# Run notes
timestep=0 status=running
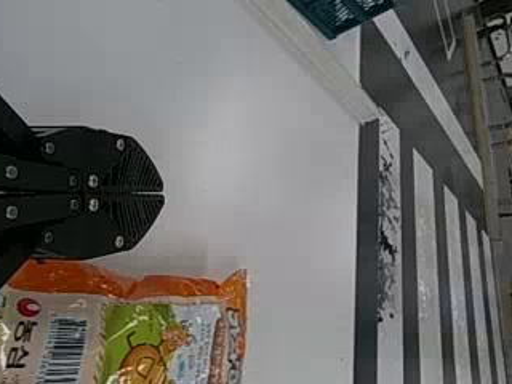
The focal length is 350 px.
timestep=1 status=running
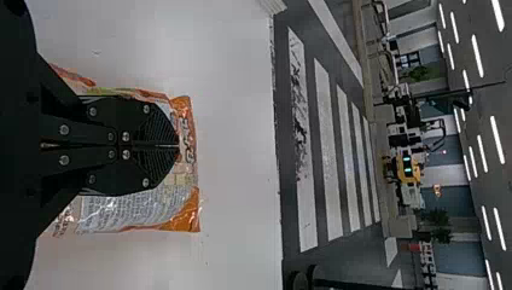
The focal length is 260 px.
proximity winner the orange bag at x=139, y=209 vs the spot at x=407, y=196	orange bag at x=139, y=209
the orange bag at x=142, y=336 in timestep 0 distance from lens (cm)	21.6
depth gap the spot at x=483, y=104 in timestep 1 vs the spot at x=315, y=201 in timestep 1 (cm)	434.8
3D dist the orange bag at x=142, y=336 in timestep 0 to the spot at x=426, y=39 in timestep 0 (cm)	504.6
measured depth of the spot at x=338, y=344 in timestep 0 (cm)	48.3
